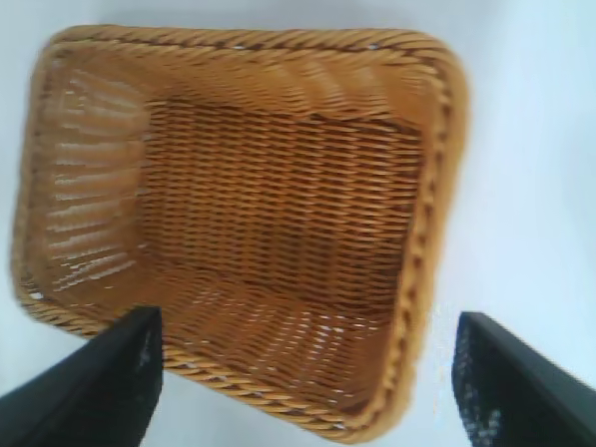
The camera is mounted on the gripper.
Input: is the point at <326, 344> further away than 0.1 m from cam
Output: Yes.
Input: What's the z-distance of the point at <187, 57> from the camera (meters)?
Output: Around 0.27 m.
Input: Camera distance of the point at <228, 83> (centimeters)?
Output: Around 29 cm.
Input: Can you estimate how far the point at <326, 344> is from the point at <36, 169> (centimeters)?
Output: Around 20 cm.
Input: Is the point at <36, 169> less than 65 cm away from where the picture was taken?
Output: Yes.
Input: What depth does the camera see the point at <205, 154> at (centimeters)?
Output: Around 35 cm.
